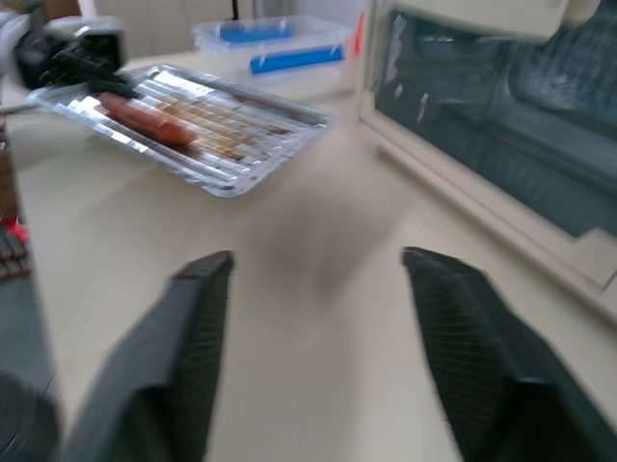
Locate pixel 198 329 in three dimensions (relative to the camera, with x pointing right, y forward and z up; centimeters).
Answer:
(-1.9, 6.8, -1.8)

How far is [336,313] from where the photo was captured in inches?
9.42

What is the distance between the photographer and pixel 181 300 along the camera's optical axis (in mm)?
71

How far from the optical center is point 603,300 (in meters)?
0.234

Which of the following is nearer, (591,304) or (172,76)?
(591,304)

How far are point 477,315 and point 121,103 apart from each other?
1.145 ft

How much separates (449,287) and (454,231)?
253 mm

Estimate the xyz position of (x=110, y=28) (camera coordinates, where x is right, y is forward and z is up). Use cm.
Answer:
(-18.5, 36.1, 19.5)

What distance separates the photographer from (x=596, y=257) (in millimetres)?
233

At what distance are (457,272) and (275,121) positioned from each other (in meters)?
0.317

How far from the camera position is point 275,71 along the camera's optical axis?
54.8 cm

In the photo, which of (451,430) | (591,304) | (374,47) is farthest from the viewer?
(374,47)

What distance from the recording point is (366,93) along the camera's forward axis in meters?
0.366

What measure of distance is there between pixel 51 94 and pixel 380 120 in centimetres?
30.5

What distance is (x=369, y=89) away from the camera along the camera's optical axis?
1.192ft

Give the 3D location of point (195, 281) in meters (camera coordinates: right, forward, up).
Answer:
(-0.022, 0.077, -0.010)

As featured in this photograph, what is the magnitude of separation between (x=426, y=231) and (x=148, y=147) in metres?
0.235

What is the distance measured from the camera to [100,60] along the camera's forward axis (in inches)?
14.35

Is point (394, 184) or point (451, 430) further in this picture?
point (394, 184)

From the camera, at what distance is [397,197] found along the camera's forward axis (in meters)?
0.347

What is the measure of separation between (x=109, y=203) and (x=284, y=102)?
19.3cm

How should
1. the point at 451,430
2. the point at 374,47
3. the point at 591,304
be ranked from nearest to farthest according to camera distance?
the point at 451,430
the point at 591,304
the point at 374,47

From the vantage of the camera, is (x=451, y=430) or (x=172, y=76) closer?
(x=451, y=430)
